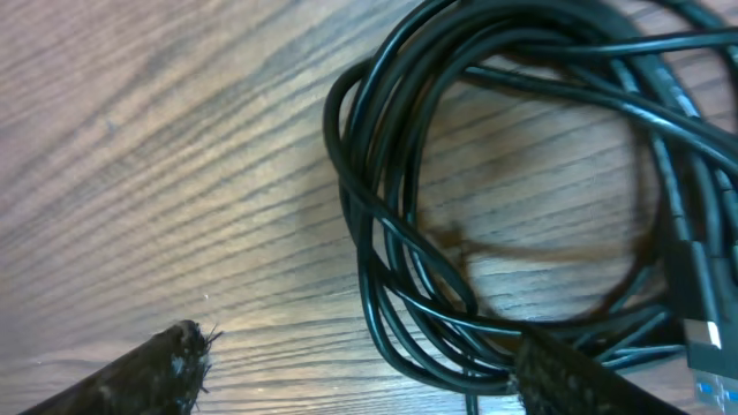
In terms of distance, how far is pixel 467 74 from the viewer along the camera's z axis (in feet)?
0.410

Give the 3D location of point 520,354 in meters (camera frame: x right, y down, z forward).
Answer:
(0.039, 0.038, 0.095)

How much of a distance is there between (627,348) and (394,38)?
0.139 metres

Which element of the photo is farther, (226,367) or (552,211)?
(226,367)

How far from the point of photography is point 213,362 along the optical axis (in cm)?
19.2

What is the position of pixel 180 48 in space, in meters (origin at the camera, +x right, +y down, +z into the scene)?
(-0.073, -0.062, 0.147)

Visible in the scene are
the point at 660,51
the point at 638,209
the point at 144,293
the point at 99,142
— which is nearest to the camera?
the point at 660,51

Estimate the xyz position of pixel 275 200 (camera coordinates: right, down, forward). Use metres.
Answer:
(-0.038, -0.002, 0.157)

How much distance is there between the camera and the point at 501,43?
0.118m

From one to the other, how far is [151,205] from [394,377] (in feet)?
0.450

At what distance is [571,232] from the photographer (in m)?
0.136

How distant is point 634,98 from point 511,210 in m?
0.051

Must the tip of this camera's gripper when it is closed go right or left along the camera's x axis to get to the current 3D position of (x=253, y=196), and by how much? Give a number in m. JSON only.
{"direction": "left", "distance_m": 0.048}

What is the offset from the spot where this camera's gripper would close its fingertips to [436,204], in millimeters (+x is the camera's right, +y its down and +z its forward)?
(27, -35, 49)

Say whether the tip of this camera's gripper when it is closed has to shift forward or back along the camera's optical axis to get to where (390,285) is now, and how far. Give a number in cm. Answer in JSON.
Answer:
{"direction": "forward", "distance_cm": 4.2}

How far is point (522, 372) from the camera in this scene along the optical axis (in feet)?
0.304

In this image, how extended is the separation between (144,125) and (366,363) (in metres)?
0.144

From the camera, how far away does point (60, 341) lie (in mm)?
212

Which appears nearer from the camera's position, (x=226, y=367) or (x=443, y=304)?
(x=443, y=304)

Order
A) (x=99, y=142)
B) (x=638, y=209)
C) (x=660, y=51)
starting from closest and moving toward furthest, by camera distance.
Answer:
(x=660, y=51)
(x=638, y=209)
(x=99, y=142)

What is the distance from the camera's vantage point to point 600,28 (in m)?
0.110

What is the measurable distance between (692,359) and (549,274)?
4.8cm

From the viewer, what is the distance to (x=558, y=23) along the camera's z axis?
11.4cm

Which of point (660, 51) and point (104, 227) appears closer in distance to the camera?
point (660, 51)

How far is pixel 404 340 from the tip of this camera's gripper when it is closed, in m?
0.055

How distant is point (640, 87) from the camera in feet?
0.371

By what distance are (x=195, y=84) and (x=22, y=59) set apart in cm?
8.5
